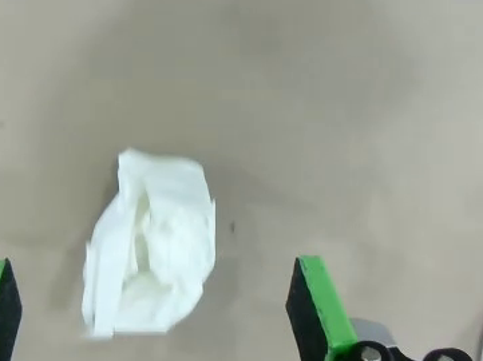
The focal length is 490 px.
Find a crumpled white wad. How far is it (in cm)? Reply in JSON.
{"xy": [150, 244], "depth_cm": 15.3}
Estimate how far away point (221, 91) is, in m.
0.155
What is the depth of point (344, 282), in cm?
19.0
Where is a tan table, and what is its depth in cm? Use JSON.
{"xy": [398, 23], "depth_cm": 14.8}
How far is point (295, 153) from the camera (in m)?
0.165
